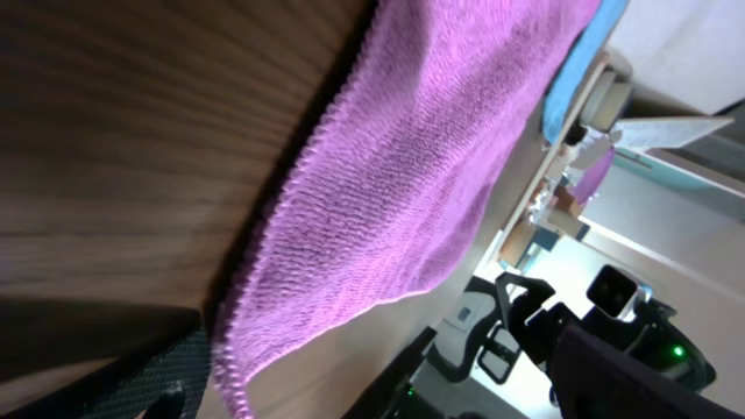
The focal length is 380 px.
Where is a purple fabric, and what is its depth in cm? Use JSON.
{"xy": [583, 191], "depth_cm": 182.3}
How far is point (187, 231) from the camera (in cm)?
8.0
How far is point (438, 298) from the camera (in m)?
0.57
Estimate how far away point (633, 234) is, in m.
3.04
